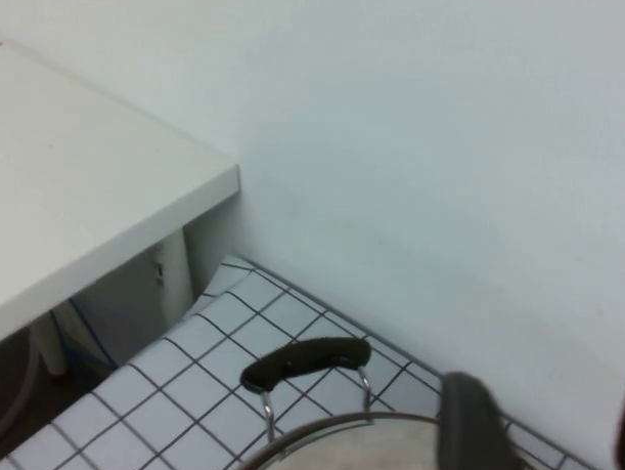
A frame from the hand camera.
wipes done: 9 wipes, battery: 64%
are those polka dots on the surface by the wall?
no, it's a grid of dark lines
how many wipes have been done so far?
9 wipes have been done so far.
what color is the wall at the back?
the wall is white.
Need depth of the white shelf at [75, 196] from the camera. In cm, please. Answer in JSON.
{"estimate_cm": 58.1}
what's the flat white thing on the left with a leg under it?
a table or shelf
